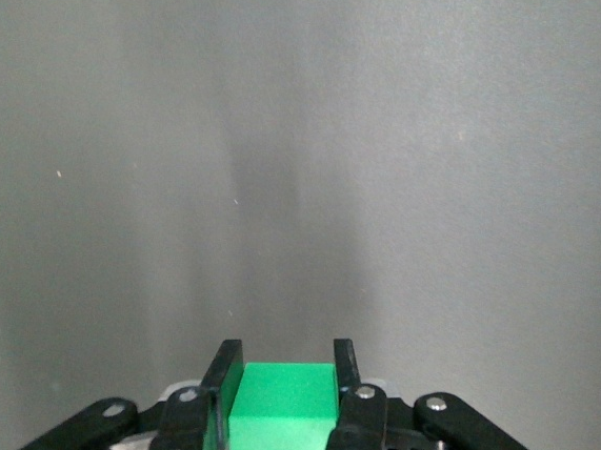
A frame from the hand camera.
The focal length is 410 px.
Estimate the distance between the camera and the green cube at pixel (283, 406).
Its depth is about 12.5 centimetres.
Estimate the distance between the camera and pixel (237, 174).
Its depth is about 26.4 centimetres.
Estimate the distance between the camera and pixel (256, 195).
Its depth is about 26.4 centimetres.
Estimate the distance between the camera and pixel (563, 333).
Its depth is about 24.8 centimetres.
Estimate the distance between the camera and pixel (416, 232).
Its depth is about 25.2 centimetres.
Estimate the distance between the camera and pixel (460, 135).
Its depth is about 24.0 centimetres.
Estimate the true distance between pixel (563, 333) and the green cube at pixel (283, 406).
I get 21.0 centimetres.
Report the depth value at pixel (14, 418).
Looks like 31.4 centimetres.
